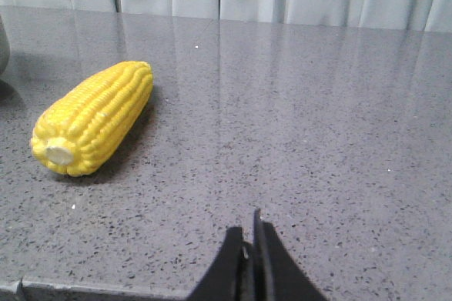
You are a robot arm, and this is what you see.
> How far are the tips of the gripper jaws from the corn, in cm? Format: JSON
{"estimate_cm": 17.0}
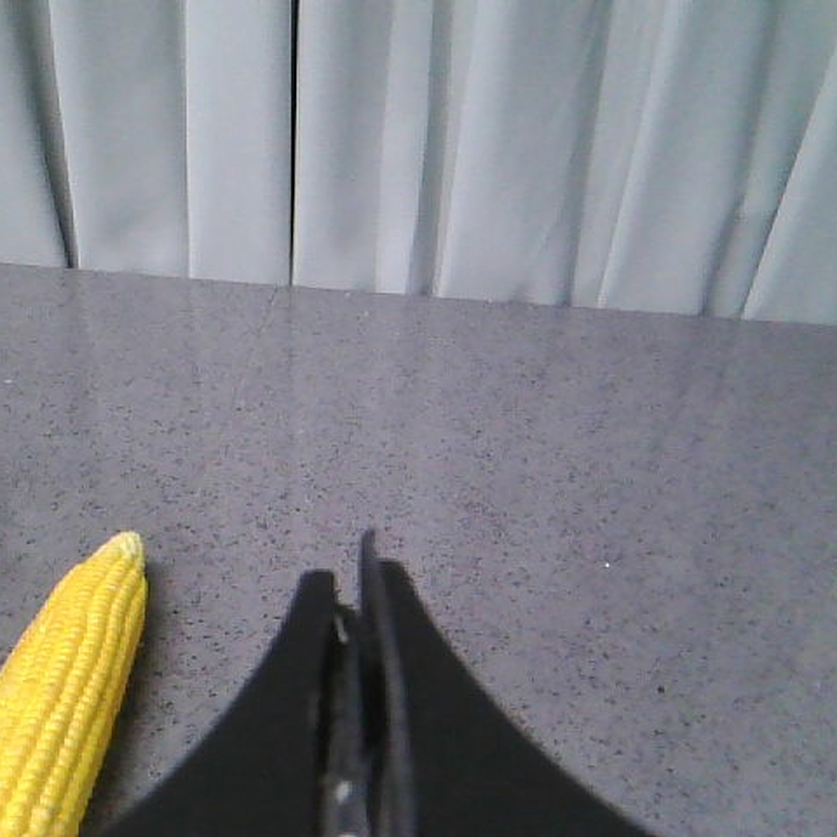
> How far are the tips of the gripper jaws from the corn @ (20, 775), in cm? Format: JSON
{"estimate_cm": 22.6}
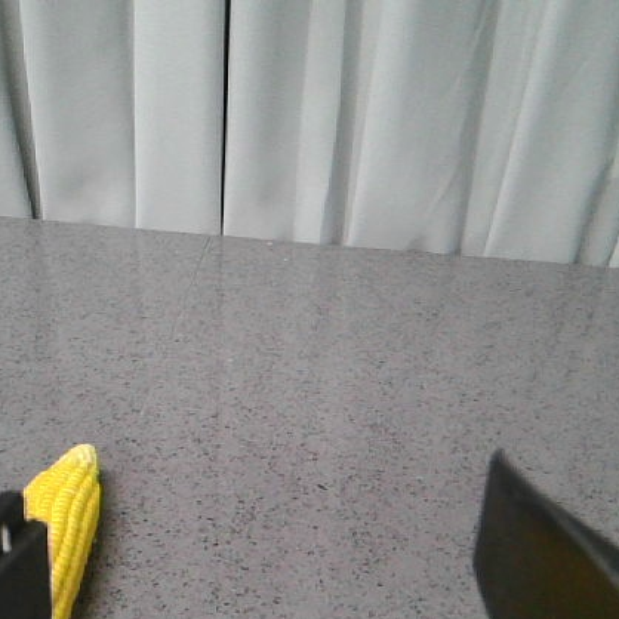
> How far are the tips of the gripper jaws from the corn, in cm? Format: JSON
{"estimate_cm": 27.2}
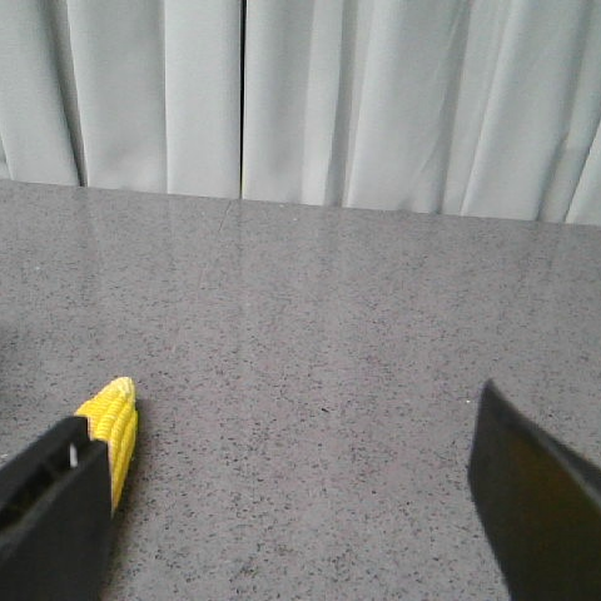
> How far are the tips of the gripper jaws from the corn, in cm? Format: JSON
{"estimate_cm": 28.0}
